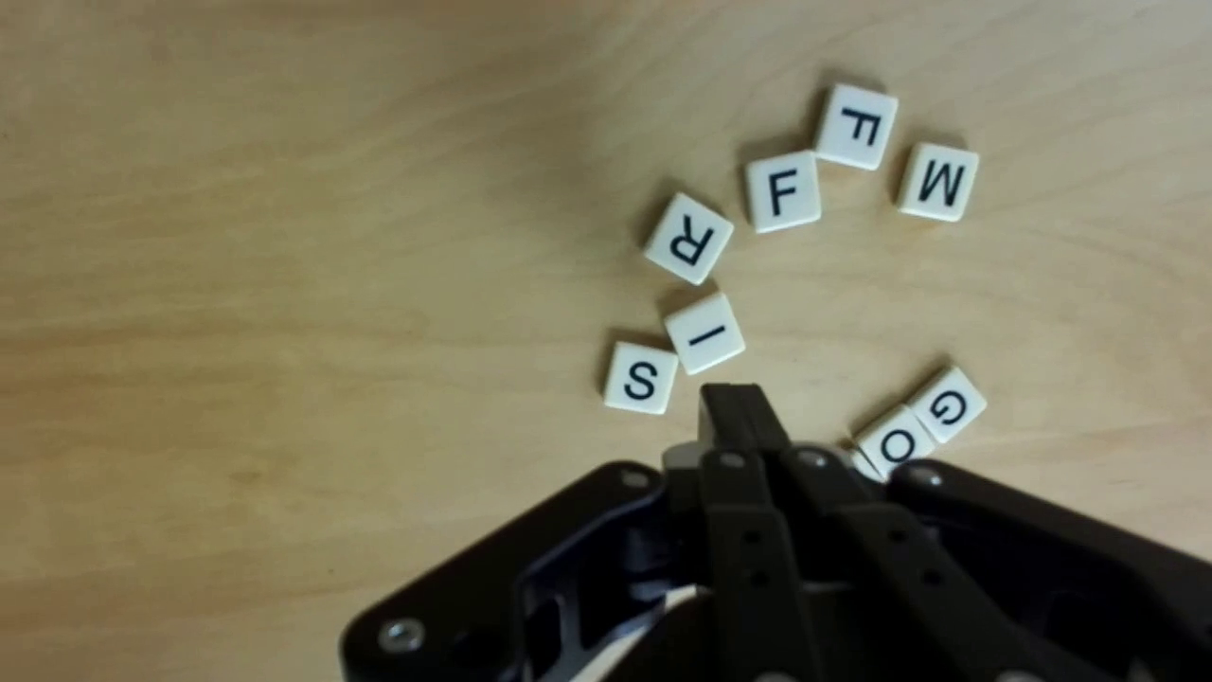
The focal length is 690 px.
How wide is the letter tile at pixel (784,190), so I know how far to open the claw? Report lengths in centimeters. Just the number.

1.9

